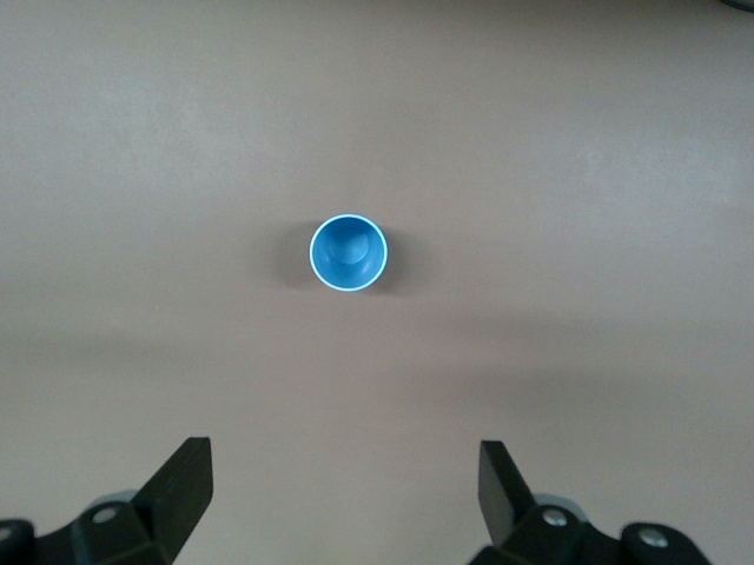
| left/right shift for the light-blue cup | 23 mm to the left |
